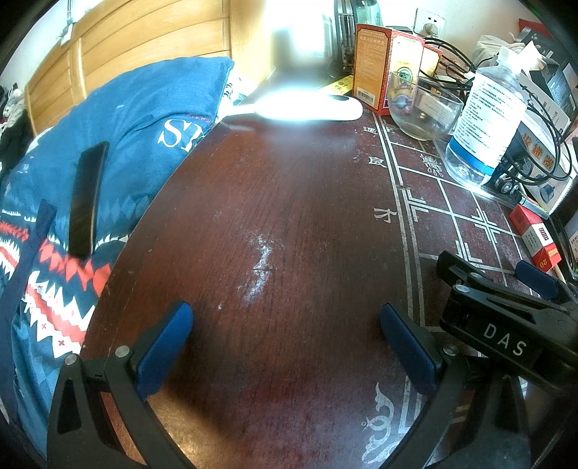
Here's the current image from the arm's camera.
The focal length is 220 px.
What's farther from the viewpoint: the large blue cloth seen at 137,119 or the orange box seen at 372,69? orange box
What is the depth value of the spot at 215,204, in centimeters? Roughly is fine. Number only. 18
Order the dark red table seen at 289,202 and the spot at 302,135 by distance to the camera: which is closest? dark red table seen at 289,202
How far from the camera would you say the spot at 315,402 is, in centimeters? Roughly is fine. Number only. 10
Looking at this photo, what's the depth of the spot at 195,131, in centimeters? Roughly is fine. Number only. 26
